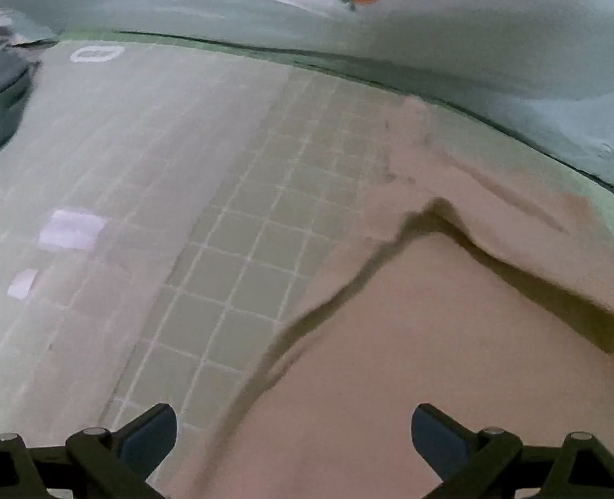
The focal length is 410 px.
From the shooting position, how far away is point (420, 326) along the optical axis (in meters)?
0.300

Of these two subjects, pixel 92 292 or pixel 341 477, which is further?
pixel 92 292

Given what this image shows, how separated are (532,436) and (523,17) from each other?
1.663 ft

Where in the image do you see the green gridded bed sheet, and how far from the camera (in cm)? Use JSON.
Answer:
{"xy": [241, 254], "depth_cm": 32.2}

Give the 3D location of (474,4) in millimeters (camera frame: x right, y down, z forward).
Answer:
(222, -339, 439)

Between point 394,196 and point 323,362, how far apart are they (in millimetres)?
203

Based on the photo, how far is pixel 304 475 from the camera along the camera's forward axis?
0.699ft

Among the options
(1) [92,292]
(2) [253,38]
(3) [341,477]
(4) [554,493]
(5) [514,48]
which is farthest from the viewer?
(2) [253,38]

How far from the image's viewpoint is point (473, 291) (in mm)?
333

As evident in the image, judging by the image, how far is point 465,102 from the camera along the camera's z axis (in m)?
0.576

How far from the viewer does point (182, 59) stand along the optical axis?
55.6 cm

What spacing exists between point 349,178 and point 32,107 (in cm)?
44.1

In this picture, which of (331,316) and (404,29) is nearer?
(331,316)

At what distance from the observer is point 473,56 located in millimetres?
505

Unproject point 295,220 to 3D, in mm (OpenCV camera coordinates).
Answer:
(-10, -25, 357)

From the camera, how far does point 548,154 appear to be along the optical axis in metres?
0.578

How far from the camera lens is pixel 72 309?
0.262 meters

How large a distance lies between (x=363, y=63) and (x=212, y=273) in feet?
1.431
